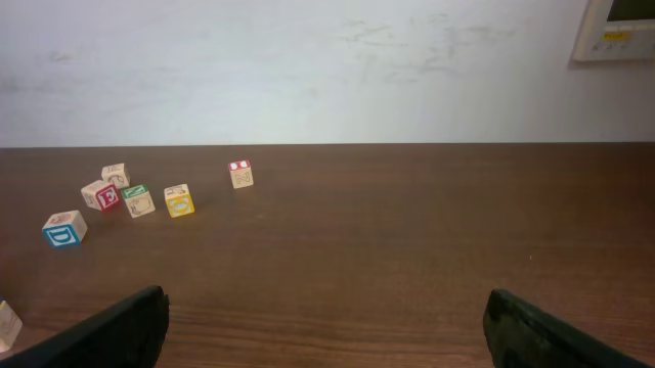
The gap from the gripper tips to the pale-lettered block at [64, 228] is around 16.6 inches.
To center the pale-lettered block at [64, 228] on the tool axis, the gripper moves 12.1 inches left and 5.4 inches down.
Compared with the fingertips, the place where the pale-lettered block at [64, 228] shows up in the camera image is higher.
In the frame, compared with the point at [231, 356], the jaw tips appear higher.
